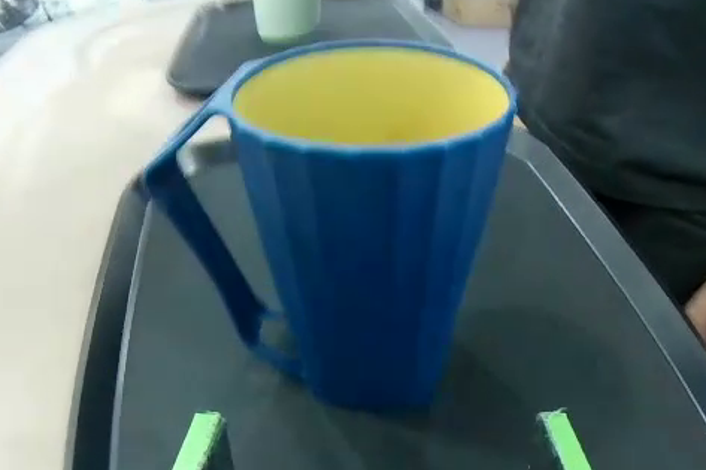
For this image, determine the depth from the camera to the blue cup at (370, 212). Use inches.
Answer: 5.2
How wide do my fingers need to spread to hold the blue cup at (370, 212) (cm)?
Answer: 10.2
